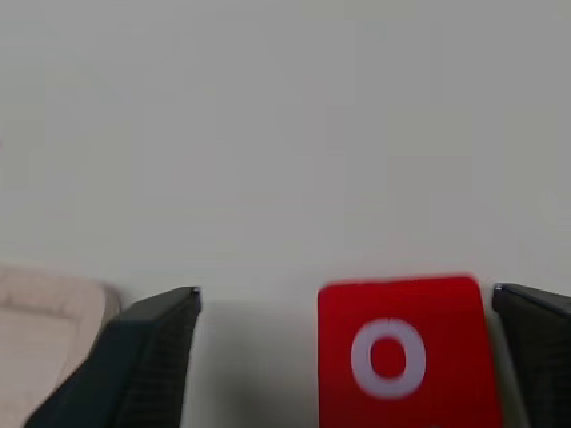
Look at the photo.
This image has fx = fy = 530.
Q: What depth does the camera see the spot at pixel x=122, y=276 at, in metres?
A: Approx. 0.116 m
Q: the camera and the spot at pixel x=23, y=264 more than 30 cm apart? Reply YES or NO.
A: NO
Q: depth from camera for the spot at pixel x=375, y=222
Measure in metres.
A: Approx. 0.112 m
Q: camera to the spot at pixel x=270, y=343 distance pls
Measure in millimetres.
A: Approx. 104 mm
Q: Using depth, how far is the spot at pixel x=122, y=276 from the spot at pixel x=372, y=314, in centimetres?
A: Approx. 5.6 cm
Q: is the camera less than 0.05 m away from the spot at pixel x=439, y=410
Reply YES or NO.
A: NO
